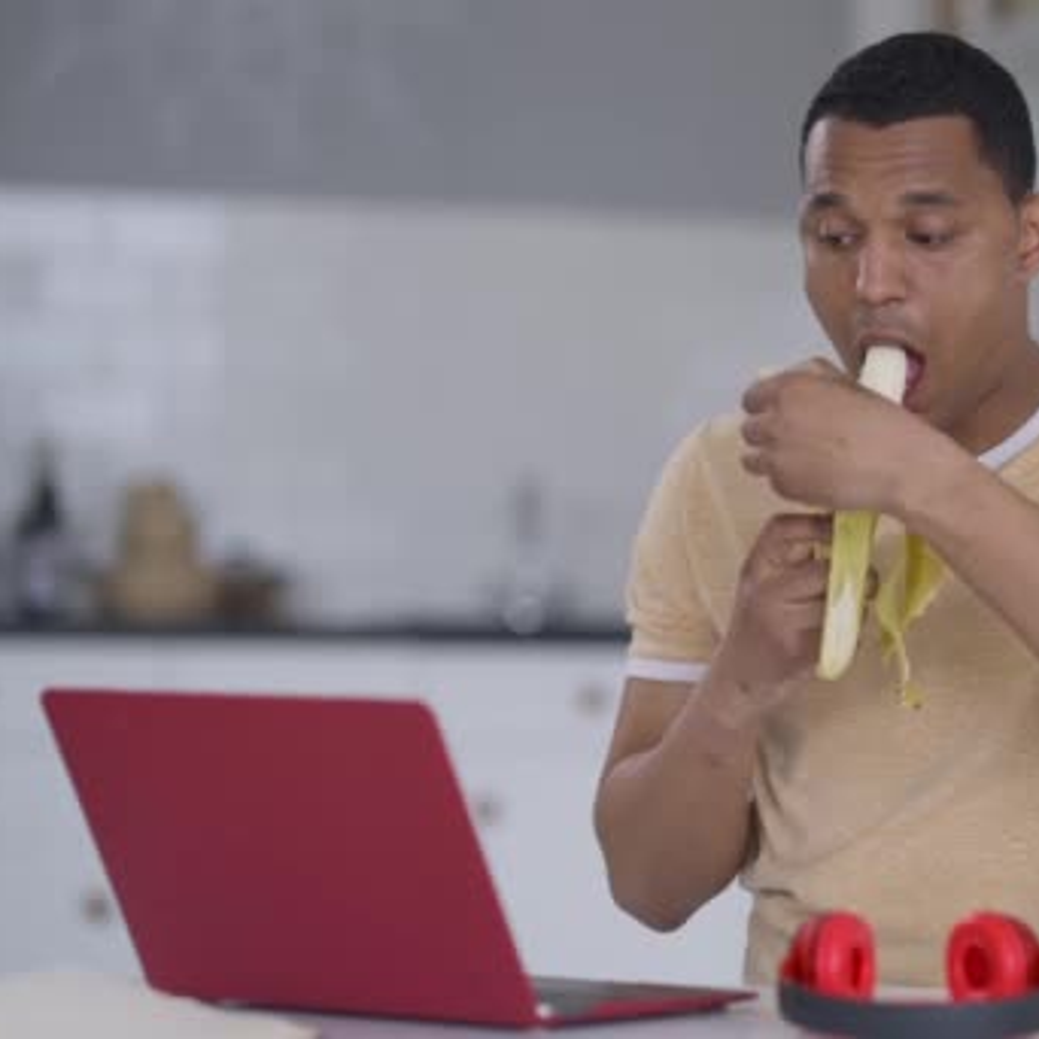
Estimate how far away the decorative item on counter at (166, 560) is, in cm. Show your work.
Opposite edges: (160, 478), (160, 625)
Actual size: about 23.4 cm
Size in pixels = 625 - 478 = 147 px
Focal length: about 2550 px
Depth = focal length * actual size / size in pixels = 2550 * 23.4 / 147 = 405.9 cm
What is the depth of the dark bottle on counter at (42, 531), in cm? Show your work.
Opposite edges: (39, 442), (39, 623)
Actual size: about 29.6 cm
Size in pixels = 623 - 442 = 181 px
Depth = focal length * actual size / size in pixels = 2550 * 29.6 / 181 = 417.0 cm
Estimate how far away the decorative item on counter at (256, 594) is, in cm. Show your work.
Opposite edges: (248, 552), (248, 628)
Actual size: about 12.5 cm
Size in pixels = 628 - 552 = 76 px
Depth = focal length * actual size / size in pixels = 2550 * 12.5 / 76 = 419.4 cm
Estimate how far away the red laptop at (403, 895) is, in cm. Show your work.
Opposite edges: (43, 695), (745, 997)
Actual size: about 38.4 cm
Size in pixels = sqrt((745 - 43)^2 + (997 - 695)^2) = 764 px
Depth = focal length * actual size / size in pixels = 2550 * 38.4 / 764 = 128.2 cm
